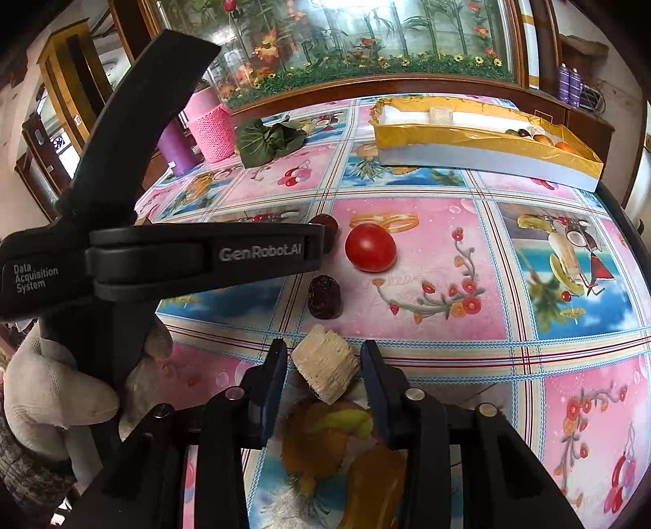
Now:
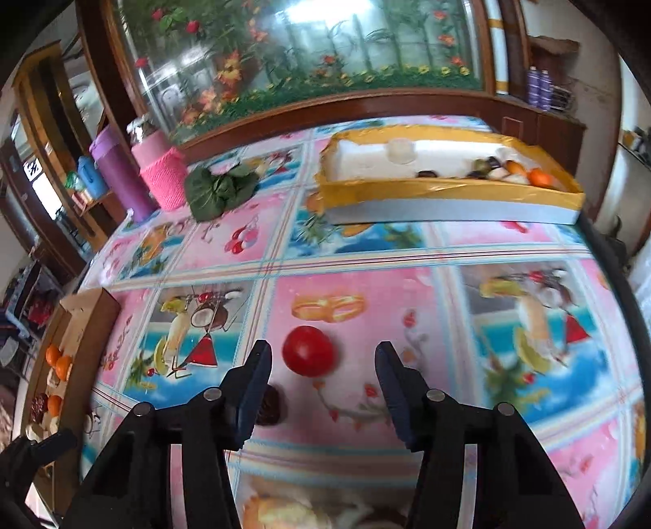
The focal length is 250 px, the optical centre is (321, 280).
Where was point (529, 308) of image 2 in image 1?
[560, 242]
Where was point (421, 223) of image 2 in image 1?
[461, 170]
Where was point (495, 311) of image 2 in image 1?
[531, 239]
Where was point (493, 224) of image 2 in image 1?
[524, 178]
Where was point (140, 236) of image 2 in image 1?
[182, 184]
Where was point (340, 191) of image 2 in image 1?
[393, 132]
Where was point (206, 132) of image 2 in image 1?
[242, 106]
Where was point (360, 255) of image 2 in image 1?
[410, 187]
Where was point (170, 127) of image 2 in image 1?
hidden
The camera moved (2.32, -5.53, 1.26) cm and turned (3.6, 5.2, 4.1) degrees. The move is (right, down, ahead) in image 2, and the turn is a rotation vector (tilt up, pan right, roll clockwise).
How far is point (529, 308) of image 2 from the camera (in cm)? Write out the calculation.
In image 1: (560, 242)
Lens distortion: too large to triangulate
Depth by eye ≈ 13.5 cm
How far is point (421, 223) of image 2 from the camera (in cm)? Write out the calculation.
In image 1: (461, 170)
Lens distortion: too large to triangulate
Depth by eye ≈ 21.5 cm
